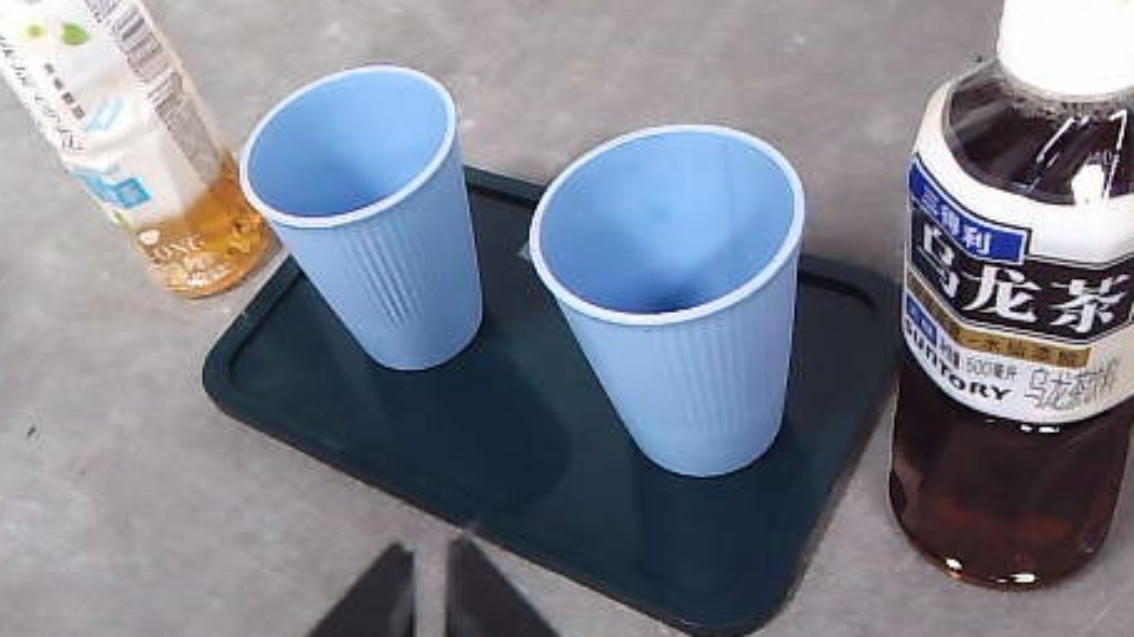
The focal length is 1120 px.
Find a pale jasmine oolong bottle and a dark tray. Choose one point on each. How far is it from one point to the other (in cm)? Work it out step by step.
Pale jasmine oolong bottle: pixel (101, 98), depth ≈ 44.9 cm
Dark tray: pixel (555, 465), depth ≈ 42.2 cm
Gap across the image ≈ 22.8 cm
Depth gap = 44.9 - 42.2 = 2.7 cm
Straight-line distance = √(gap across the image² + depth gap²) = √(22.8² + 2.7²) = 23.0 cm
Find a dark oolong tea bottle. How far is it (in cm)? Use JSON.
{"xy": [1052, 283], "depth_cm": 24.6}
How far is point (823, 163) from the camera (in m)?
0.481
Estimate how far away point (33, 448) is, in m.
0.506
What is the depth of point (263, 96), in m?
0.622
